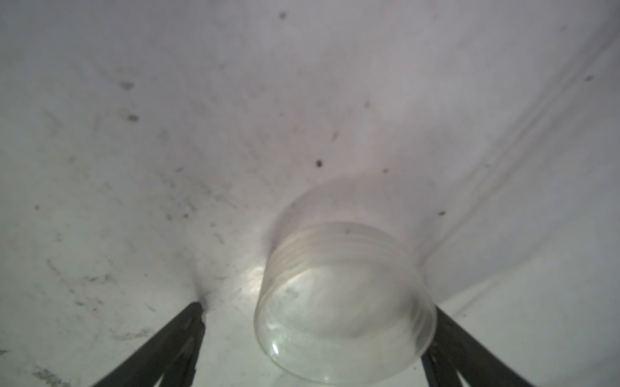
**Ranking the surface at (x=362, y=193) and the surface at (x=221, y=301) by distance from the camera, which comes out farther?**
the surface at (x=221, y=301)

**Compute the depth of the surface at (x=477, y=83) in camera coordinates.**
61 mm

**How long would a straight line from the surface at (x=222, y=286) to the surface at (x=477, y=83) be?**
113 mm

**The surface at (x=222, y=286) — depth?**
94 mm

